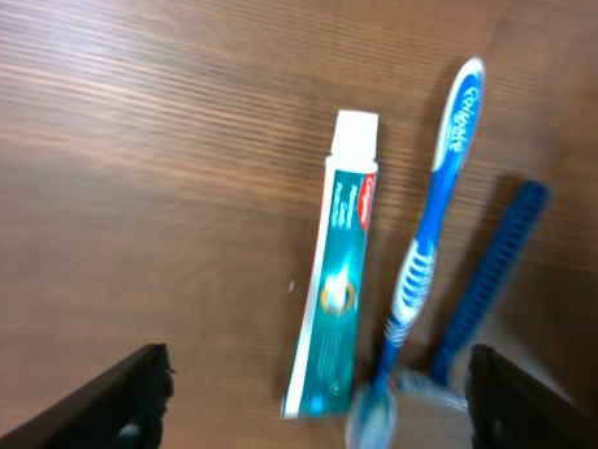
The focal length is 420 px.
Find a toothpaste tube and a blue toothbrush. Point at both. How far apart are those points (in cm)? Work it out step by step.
Toothpaste tube: at (317, 396), depth ~ 19.1 cm
Blue toothbrush: at (369, 428), depth ~ 19.7 cm
Offset across the image ~ 3.0 cm
Depth offset = 19.7 - 19.1 = 0.6 cm
Total distance = sqrt(offset across the image**2 + depth offset**2) = sqrt(3.0**2 + 0.6**2) = 3.1 cm
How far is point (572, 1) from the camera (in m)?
0.18
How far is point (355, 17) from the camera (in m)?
0.17
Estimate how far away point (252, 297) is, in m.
0.20
